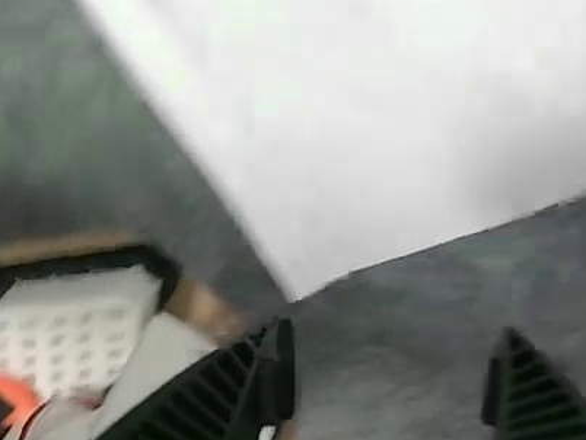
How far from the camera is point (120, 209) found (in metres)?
0.20

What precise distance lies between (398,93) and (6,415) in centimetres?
17.3

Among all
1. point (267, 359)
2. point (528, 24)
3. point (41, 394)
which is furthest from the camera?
point (41, 394)

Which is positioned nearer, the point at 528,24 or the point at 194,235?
the point at 528,24

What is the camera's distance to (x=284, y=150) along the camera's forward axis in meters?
0.18

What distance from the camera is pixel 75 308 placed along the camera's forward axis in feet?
0.67

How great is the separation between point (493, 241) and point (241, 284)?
3.12 inches

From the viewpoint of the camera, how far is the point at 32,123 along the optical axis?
0.19 m

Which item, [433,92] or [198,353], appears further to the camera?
[198,353]

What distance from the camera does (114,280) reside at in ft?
0.68

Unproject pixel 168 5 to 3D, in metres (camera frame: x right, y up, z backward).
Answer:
(-0.030, 0.053, -0.165)

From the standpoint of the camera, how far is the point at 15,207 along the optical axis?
211mm

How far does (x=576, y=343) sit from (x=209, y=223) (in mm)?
117

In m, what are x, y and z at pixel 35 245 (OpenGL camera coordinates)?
(-0.082, -0.008, -0.218)

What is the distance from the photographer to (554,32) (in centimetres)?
14.9

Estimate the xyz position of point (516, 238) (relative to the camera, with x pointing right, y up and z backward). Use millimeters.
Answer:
(62, -5, -179)

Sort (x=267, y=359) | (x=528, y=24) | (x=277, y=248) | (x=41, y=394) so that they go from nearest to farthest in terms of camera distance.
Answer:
(x=267, y=359)
(x=528, y=24)
(x=277, y=248)
(x=41, y=394)

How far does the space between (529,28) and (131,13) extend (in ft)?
0.32

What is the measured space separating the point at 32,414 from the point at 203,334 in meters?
0.07

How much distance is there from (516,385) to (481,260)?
8.8cm

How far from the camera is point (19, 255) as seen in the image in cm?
22.2

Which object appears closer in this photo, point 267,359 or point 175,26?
point 267,359

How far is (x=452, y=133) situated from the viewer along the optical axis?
16.7cm
